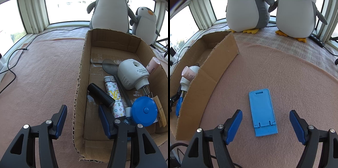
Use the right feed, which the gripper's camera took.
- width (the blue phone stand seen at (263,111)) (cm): 3.6
